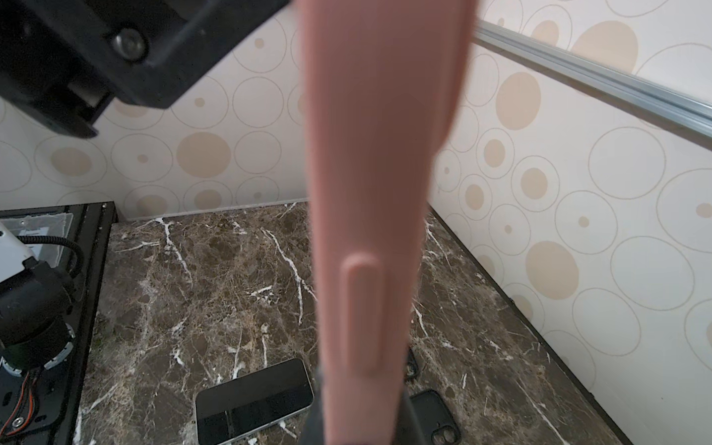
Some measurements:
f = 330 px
Is the surface at (94, 168) further back in the scene than the surface at (614, 51)? yes
Camera-to-surface at (679, 52) range? Roughly is fine. Answer in a sentence. From the viewpoint of this photo, the surface at (679, 52) is 42cm away.
Is the surface at (450, 192) further back in the scene than the surface at (509, 85)? yes
Depth to the surface at (522, 8), please. Roughly is fine. Answer in a sentence. The camera is separated from the surface at (522, 8) by 61cm.
